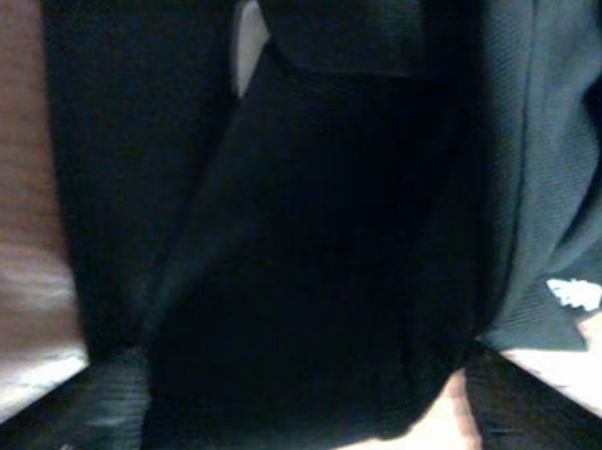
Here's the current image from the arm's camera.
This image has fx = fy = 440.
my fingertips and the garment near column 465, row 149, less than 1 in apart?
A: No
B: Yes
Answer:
A: No
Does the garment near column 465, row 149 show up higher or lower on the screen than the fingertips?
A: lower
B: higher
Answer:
B: higher
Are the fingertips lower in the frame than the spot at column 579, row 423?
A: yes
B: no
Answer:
B: no
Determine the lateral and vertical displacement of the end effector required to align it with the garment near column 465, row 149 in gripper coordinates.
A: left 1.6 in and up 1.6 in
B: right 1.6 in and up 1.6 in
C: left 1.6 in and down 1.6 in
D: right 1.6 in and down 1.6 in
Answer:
B: right 1.6 in and up 1.6 in
